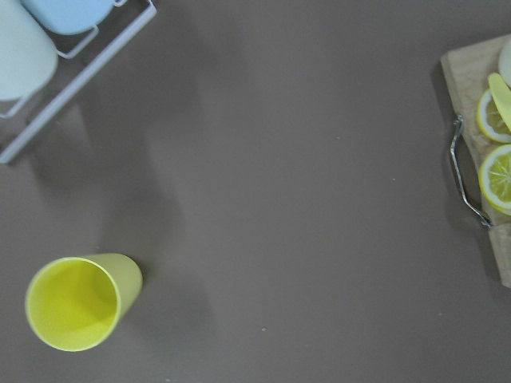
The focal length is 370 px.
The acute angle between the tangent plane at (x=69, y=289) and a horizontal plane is 82 degrees.
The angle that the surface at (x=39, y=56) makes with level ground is 74 degrees.
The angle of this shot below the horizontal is 88 degrees.
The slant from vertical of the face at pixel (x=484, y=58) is 87 degrees.
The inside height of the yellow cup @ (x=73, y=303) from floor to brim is 8.1 centimeters.
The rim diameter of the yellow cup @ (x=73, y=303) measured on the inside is 7.1 centimeters.
